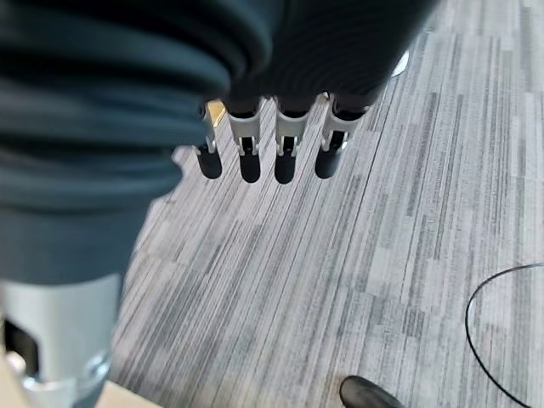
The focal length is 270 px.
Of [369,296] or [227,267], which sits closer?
[369,296]

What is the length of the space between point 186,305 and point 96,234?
0.682m

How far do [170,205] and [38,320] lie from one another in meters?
0.828

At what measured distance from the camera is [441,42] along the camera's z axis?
878 mm

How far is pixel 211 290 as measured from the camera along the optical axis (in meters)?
0.690

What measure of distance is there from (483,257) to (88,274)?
743 mm

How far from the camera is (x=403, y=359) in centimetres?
53.9

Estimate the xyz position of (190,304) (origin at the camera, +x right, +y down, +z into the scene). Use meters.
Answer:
(-0.175, 0.224, 0.687)

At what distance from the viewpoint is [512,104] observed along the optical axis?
2.378ft

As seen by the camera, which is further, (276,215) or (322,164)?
(276,215)

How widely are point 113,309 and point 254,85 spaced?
0.263ft

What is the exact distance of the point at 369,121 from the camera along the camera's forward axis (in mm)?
814

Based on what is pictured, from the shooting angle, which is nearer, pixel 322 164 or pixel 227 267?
pixel 322 164

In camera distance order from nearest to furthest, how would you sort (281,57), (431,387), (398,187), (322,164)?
1. (281,57)
2. (322,164)
3. (431,387)
4. (398,187)

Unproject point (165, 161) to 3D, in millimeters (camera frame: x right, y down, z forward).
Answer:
(-23, -14, 65)

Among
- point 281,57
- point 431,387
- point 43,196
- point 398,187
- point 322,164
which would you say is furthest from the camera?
point 398,187

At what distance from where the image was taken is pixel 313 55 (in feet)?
0.242

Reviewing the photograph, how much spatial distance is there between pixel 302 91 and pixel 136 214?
0.063m

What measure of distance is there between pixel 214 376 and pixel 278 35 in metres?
0.676

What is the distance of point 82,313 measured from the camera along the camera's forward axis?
0.066 m

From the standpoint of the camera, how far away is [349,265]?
63.6 centimetres

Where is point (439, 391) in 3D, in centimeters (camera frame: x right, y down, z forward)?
(34.1, 32.9, 50.5)

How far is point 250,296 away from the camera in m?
0.656
